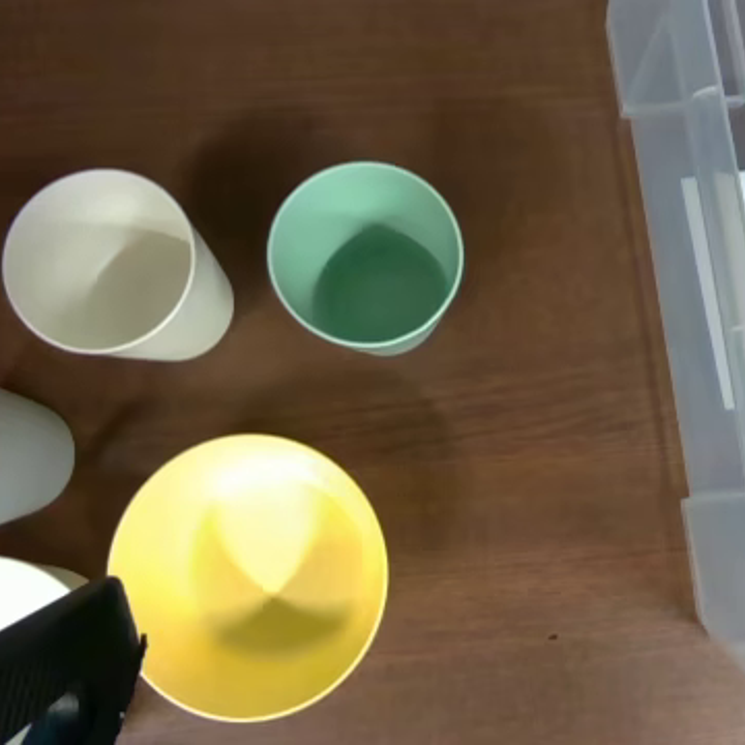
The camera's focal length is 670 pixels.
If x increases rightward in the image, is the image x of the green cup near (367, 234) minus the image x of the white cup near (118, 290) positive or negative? positive
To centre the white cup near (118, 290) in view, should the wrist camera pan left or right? left
